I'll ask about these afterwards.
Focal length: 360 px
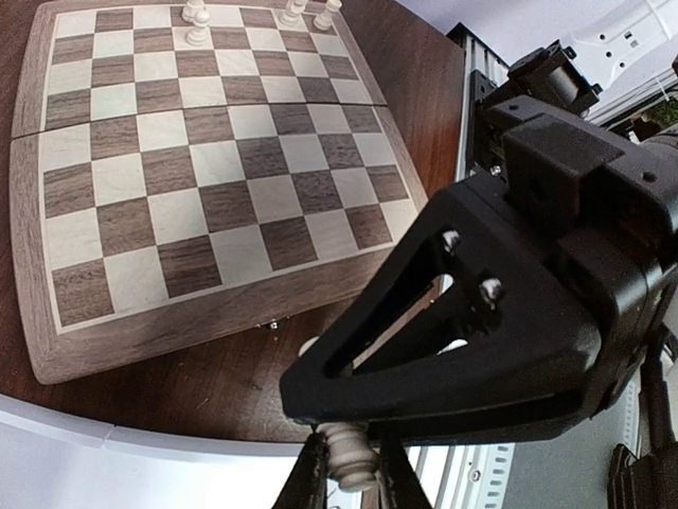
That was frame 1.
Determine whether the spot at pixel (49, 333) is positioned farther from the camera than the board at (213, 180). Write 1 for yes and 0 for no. 0
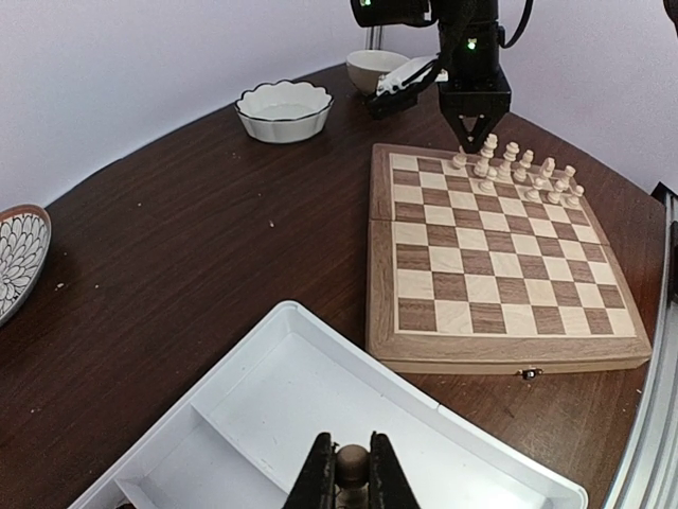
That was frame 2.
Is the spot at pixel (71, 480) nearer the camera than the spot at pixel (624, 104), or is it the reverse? the spot at pixel (71, 480)
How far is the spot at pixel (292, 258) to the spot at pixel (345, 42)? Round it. 0.61 m
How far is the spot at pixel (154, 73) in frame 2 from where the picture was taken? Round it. 0.43 m
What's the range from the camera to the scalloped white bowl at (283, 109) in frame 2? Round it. 0.51 m
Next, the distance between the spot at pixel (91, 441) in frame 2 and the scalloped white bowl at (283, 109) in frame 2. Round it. 0.50 m
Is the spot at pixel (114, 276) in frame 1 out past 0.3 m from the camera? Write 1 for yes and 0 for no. 0
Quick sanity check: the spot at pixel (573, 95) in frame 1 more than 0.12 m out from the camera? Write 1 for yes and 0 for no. 1
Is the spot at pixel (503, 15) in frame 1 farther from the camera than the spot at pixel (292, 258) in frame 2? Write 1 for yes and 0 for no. 1
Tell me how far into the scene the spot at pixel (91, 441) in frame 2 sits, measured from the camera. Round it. 0.21 m
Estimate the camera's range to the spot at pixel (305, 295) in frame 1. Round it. 0.21 m
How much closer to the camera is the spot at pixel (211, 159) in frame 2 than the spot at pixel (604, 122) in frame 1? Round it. 0.07 m
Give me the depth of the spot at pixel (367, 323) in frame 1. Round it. 0.10 m
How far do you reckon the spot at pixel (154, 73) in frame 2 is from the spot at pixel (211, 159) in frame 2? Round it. 0.19 m
